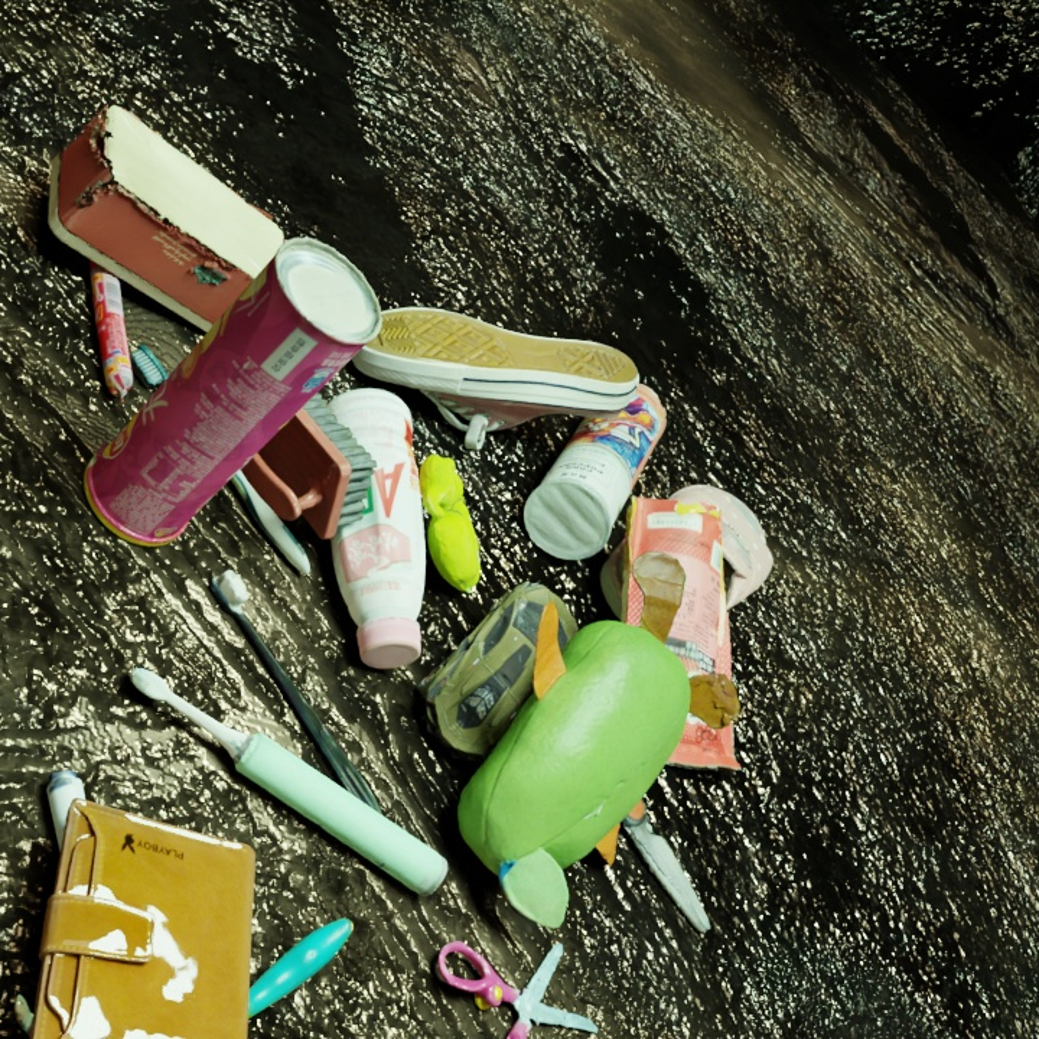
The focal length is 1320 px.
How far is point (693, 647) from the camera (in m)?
1.008
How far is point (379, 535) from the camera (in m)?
0.872
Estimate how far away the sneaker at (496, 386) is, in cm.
107.4
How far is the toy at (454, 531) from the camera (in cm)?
95.4
